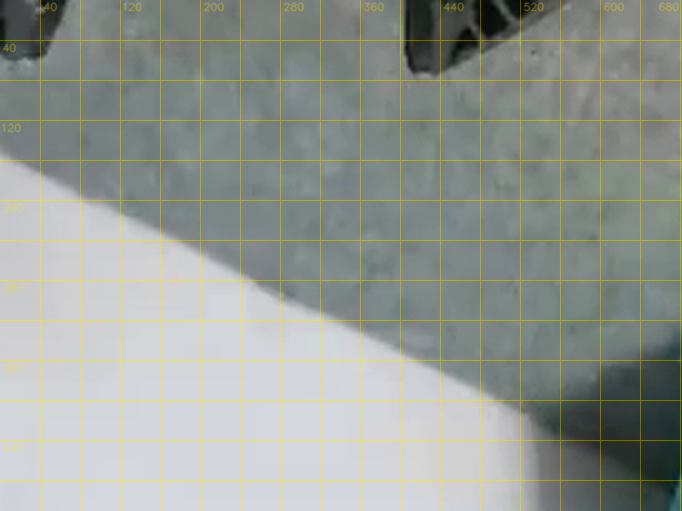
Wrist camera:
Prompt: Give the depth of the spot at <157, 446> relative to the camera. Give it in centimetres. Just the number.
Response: 48.2

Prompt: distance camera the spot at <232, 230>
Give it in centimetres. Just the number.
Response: 55.0

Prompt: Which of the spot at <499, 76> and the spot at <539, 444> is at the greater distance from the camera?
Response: spot at <539, 444>

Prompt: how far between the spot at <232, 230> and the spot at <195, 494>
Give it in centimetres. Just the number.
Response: 13.4

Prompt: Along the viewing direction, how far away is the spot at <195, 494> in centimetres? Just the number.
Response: 48.1

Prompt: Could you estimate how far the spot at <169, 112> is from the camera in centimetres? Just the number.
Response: 49.3

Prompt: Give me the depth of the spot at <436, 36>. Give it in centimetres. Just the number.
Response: 11.8

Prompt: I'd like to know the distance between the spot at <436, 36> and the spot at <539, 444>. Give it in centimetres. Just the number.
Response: 55.1

